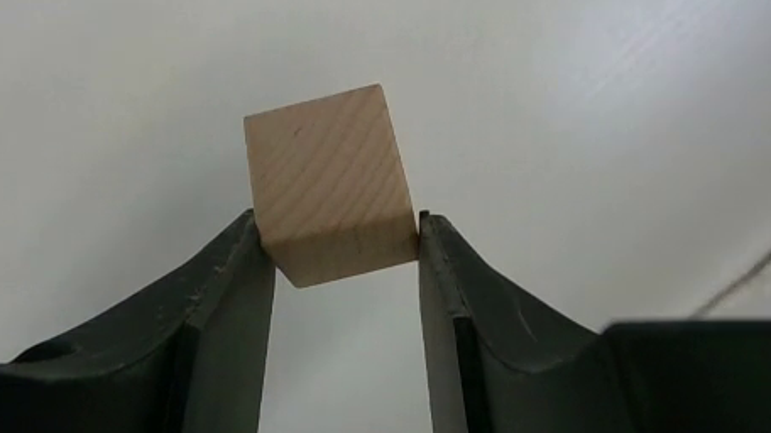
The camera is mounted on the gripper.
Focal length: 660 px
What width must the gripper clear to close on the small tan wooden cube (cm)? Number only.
2.9
